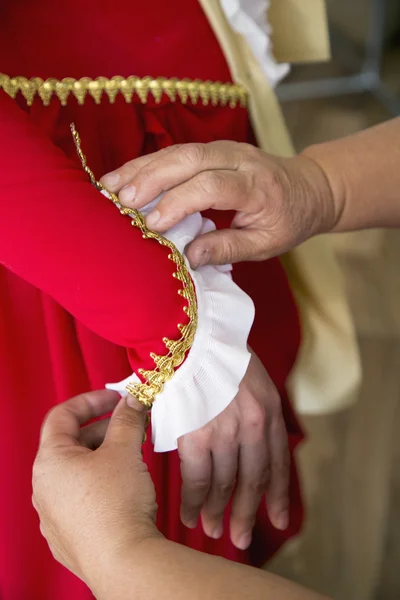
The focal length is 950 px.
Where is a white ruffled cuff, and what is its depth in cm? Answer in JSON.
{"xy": [206, 350], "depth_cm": 65.0}
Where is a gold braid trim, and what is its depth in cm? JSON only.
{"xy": [187, 292], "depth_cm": 63.2}
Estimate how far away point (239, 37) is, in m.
0.781
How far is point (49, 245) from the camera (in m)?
0.601
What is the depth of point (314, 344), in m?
0.803
